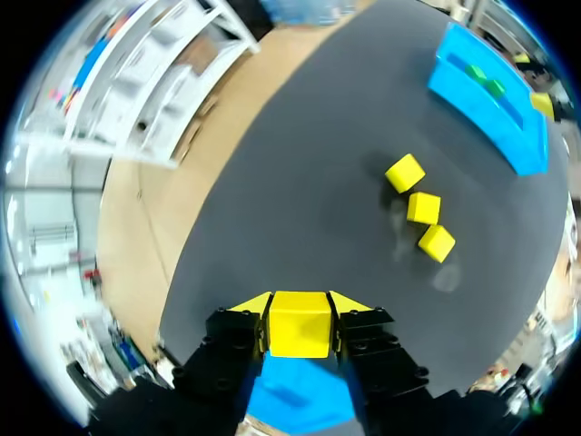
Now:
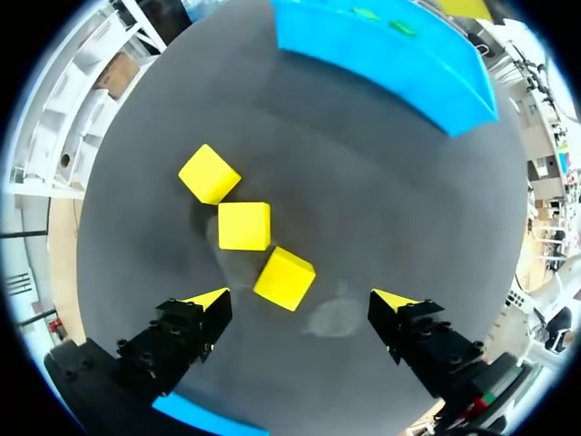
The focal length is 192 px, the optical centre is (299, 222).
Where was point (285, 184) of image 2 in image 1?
[439, 189]
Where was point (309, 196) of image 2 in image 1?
[449, 199]
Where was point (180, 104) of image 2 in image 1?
[364, 108]
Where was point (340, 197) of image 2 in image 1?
[463, 203]
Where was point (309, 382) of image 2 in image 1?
[415, 330]
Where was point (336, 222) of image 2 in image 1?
[459, 217]
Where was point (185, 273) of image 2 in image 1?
[367, 234]
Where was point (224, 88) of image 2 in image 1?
[399, 110]
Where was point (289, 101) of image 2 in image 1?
[440, 135]
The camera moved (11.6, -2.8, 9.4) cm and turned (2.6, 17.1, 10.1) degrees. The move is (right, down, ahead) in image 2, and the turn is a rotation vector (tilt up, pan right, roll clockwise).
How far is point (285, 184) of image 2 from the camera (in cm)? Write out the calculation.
Match in image 1: (439, 189)
Lens distortion: too large to triangulate
Depth by eye ≈ 14.6 cm
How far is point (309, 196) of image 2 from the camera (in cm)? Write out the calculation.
Match in image 1: (449, 199)
Lens distortion: too large to triangulate
Depth by eye ≈ 14.7 cm
